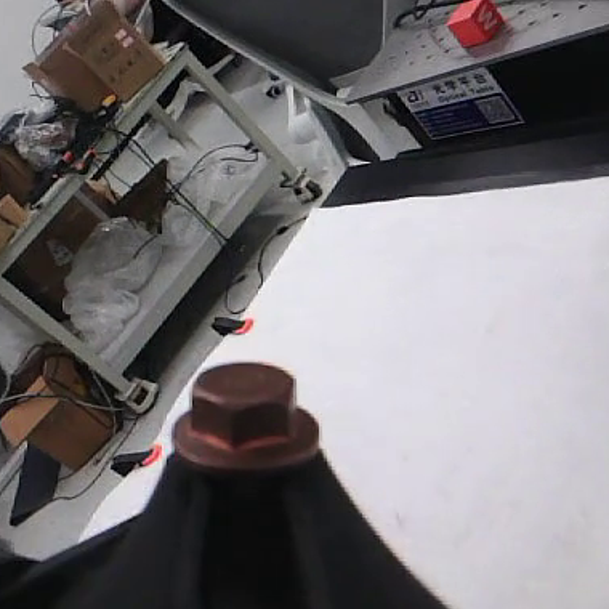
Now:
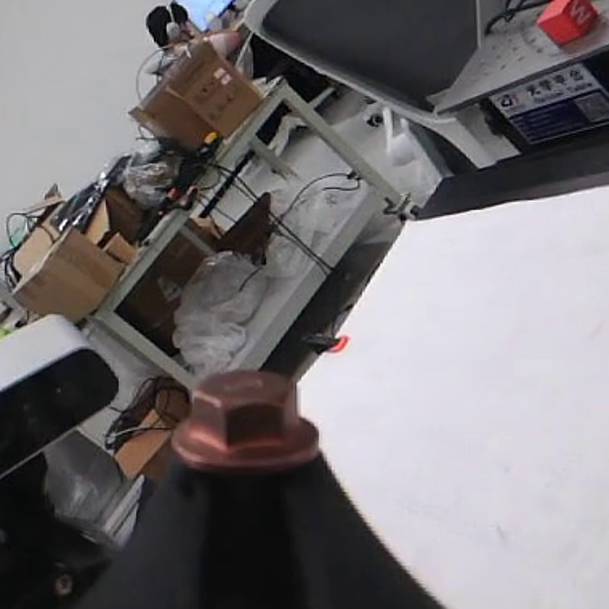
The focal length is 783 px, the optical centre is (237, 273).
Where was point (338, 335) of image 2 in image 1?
[243, 318]
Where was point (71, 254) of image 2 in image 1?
out of view
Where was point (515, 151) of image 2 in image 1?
[416, 144]
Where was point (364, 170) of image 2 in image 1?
[261, 141]
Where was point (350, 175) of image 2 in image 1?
[247, 146]
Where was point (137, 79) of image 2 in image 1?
[33, 32]
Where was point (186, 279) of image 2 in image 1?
[78, 244]
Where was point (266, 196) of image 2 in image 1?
[164, 163]
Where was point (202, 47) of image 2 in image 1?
[103, 5]
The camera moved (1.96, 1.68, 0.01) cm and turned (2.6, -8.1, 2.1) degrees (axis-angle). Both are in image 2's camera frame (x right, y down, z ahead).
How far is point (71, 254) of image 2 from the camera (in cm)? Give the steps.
In image 1: out of view, so can't triangulate
Depth by eye ≈ 218.7 cm
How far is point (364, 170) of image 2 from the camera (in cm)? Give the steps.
In image 1: (261, 141)
Lens distortion: small
Corrected for the turn = (261, 141) rotated by (-2.6, 8.1, -2.1) degrees = (368, 173)
Shift in x = 368 − 364 = 4 px, too small to triangulate
Depth by eye ≈ 240.5 cm
